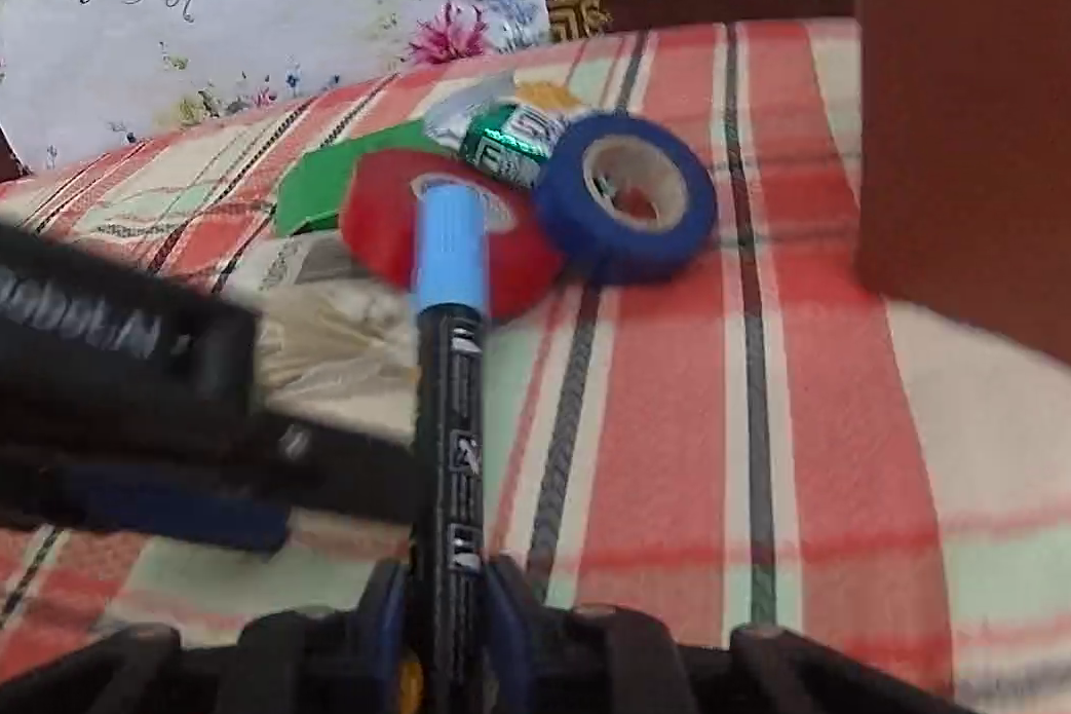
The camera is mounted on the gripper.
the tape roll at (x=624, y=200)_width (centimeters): 5.1
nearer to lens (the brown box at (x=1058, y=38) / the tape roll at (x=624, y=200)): brown box
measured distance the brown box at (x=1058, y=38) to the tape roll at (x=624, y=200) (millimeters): 132
